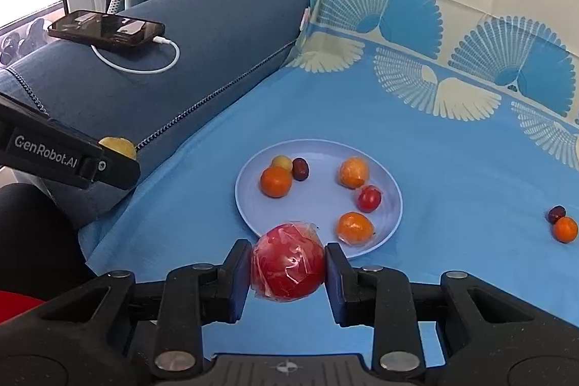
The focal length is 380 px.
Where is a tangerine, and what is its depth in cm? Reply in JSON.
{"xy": [276, 180], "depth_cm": 45.7}
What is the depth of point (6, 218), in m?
0.319
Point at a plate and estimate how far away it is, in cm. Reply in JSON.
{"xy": [318, 200], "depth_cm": 46.9}
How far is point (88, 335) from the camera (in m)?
0.060
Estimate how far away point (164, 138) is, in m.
0.494
